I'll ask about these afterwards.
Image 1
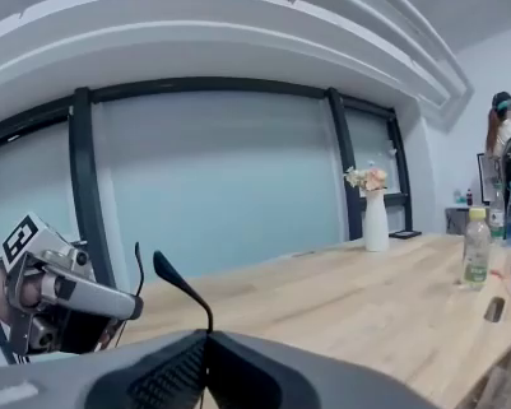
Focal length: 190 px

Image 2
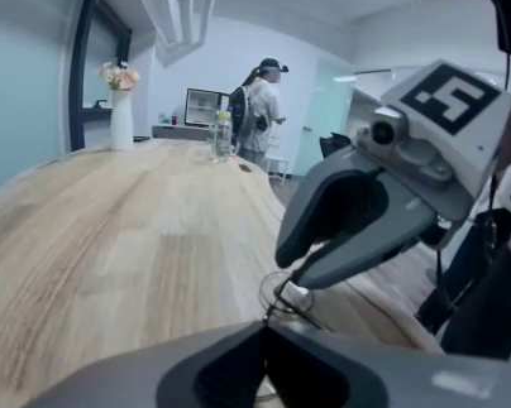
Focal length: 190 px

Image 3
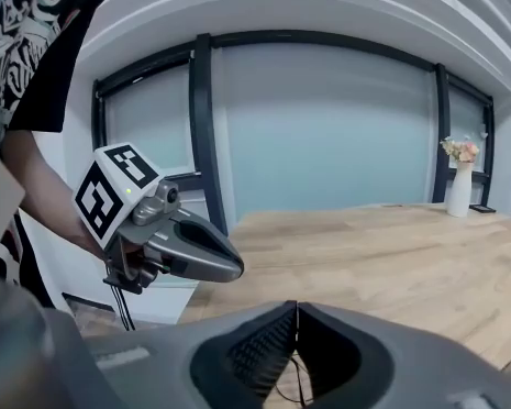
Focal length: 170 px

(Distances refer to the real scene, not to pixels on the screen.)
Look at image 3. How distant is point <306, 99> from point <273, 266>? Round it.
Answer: 1.0 metres.
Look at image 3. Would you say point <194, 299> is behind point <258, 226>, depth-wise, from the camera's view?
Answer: No.
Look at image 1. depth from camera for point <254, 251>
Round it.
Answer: 1.2 metres.
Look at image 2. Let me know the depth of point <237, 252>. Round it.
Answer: 0.2 metres.
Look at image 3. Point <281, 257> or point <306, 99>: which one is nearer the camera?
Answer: Point <281, 257>.
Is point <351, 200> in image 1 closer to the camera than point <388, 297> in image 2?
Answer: No.
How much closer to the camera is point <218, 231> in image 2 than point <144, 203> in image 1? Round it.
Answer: 0.7 metres.
